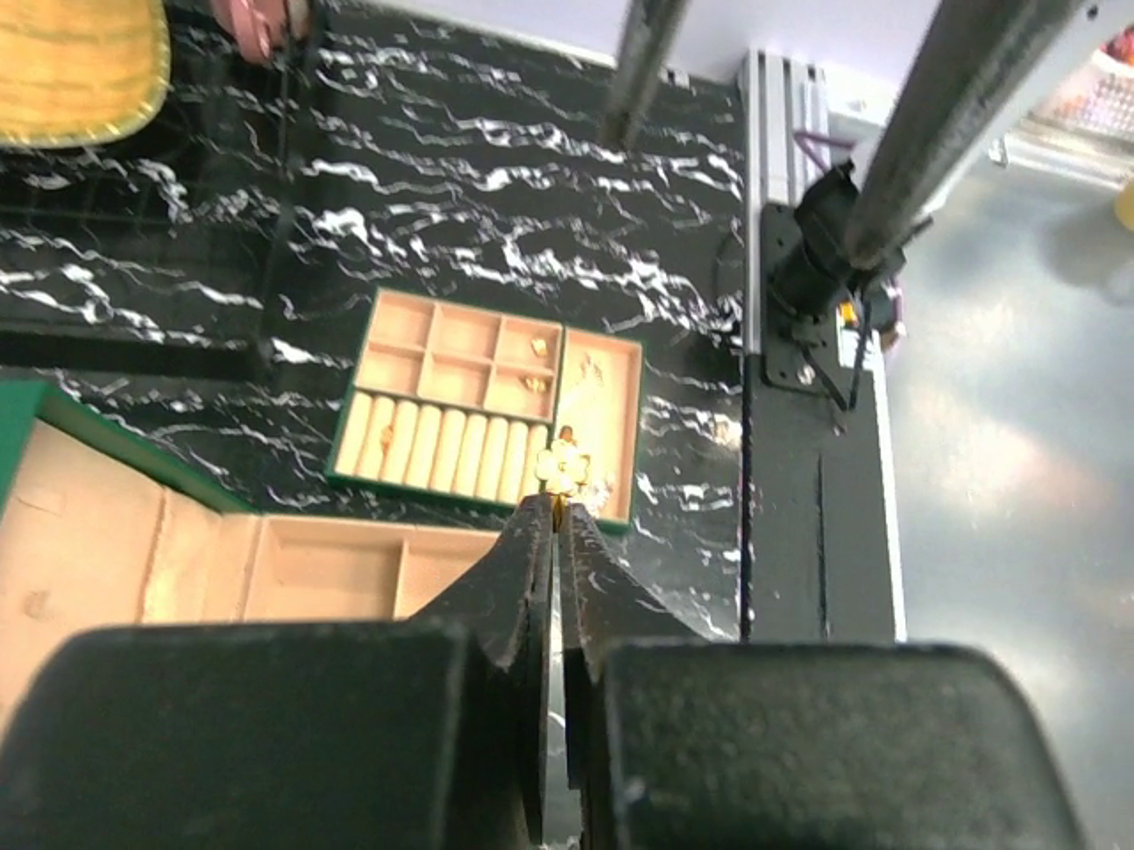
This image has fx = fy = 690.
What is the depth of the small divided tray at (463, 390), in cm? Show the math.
True size ≈ 21.3 cm
Edge pixels: (353, 383), (636, 427)
Apparent size = sqrt((636 - 353)^2 + (427 - 383)^2) = 286 px
Distance from the camera = focal length * true size / apparent size = 690 * 21.3 / 286 = 51.4 cm
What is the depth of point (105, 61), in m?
0.533
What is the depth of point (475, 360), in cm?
52.3
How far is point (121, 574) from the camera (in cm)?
32.1
